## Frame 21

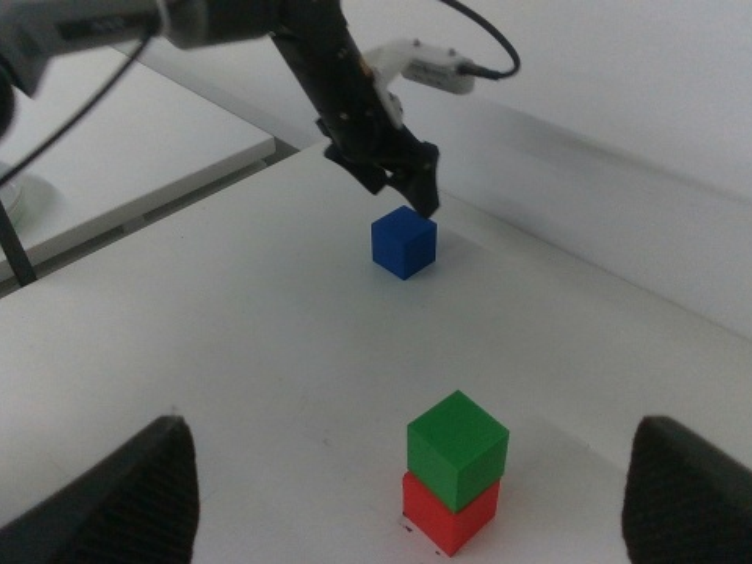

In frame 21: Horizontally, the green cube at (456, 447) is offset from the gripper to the right.
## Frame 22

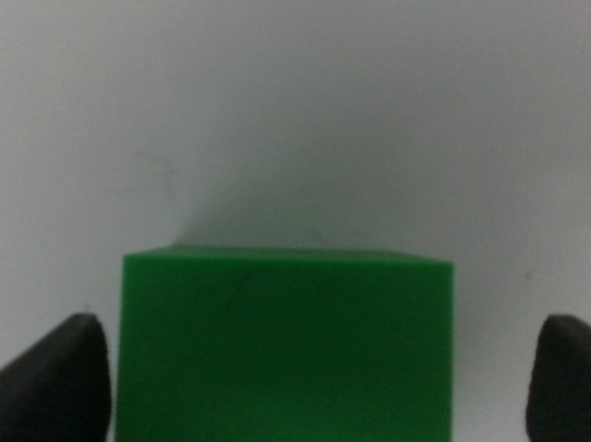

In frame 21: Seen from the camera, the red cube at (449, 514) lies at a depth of 491 mm.
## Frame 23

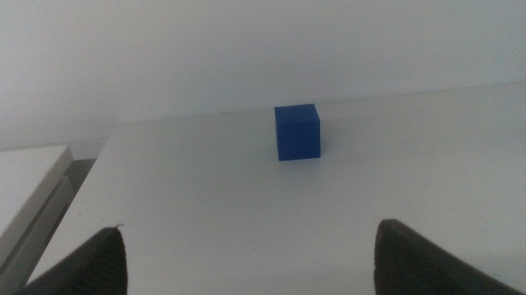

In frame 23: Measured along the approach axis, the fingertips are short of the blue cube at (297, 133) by 363 mm.
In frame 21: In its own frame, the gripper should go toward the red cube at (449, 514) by 47 mm to the right and 247 mm down.
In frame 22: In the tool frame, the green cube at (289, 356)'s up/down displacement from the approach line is 14 mm up.
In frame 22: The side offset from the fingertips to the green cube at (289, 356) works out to 4 mm to the left.
